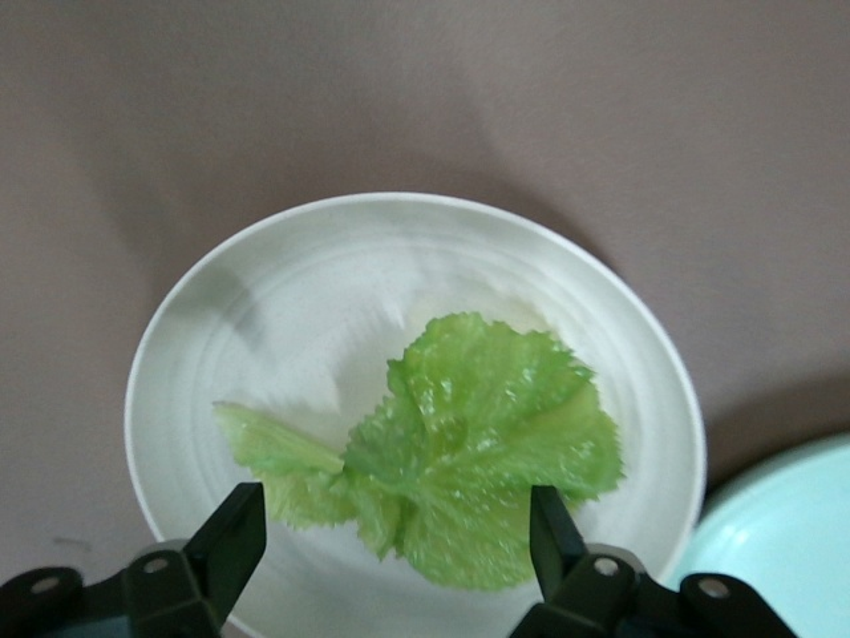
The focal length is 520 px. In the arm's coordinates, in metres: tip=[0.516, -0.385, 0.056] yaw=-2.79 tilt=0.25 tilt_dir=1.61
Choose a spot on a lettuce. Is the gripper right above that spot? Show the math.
Lettuce: pixel (465, 445)
Spot straight below the gripper: (413, 435)
Error right in the image ≈ 0.022 m
Error up in the image ≈ -0.005 m
Image right, in the arm's axes = (cos(yaw), sin(yaw)) = (cos(-2.79), sin(-2.79)) = (-0.939, -0.344)
Image up, in the arm's axes = (-sin(yaw), cos(yaw)) = (0.344, -0.939)
Move = error right * image right + error up * image up = 0.022 * (-0.939, -0.344) + (-0.005) * (0.344, -0.939) = (-0.022, -0.003) m
Target = tip + move = (0.516, -0.385) + (-0.022, -0.003) = (0.494, -0.388) m
Distance to move = sqrt((-0.022)^2 + (-0.003)^2) = 0.022 m
Lined up (within 0.02 m)? 0.022 >= 0.02, so no
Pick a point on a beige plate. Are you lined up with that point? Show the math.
Beige plate: pixel (292, 293)
Spot straight below the gripper: (413, 435)
Error right in the image ≈ -0.046 m
Error up in the image ≈ 0.060 m
Image right, in the arm's axes = (cos(yaw), sin(yaw)) = (cos(-2.79), sin(-2.79)) = (-0.939, -0.344)
Image up, in the arm's axes = (-sin(yaw), cos(yaw)) = (0.344, -0.939)
Move = error right * image right + error up * image up = -0.046 * (-0.939, -0.344) + 0.060 * (0.344, -0.939) = (0.064, -0.041) m
Target = tip + move = (0.516, -0.385) + (0.064, -0.041) = (0.580, -0.426) m
Distance to move = sqrt(0.064^2 + (-0.041)^2) = 0.076 m
Lined up (within 0.02 m)? 0.076 >= 0.02, so no
